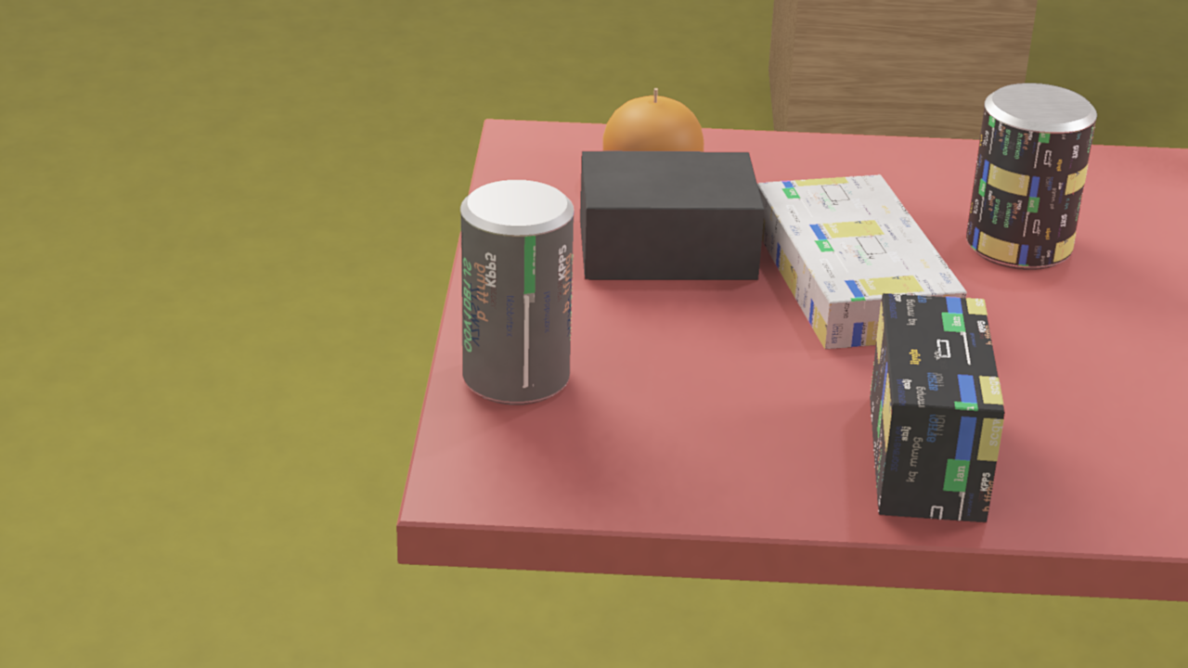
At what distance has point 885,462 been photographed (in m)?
1.05

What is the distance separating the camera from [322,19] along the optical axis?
3.59 meters

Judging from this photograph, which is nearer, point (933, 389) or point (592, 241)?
point (933, 389)

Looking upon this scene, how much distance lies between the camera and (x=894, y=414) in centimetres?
103.5

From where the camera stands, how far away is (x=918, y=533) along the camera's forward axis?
105.7 centimetres

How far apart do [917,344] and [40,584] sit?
1.35 m

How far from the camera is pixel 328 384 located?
8.227 ft

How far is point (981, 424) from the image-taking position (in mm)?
1034

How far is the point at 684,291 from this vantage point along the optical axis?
1.28 m

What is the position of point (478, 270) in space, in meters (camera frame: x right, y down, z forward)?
(-0.067, -0.037, 1.113)

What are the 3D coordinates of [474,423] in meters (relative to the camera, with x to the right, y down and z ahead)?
(-0.071, 0.053, 1.138)

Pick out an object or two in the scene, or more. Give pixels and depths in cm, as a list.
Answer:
- box (848,253): 125.9 cm

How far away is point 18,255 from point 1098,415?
198.5cm

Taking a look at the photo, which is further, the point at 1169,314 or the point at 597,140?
the point at 597,140

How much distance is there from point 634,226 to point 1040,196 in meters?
0.27

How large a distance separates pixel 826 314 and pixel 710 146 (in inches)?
11.87

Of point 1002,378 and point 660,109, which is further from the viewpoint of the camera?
point 660,109

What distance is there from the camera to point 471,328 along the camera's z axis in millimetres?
1139
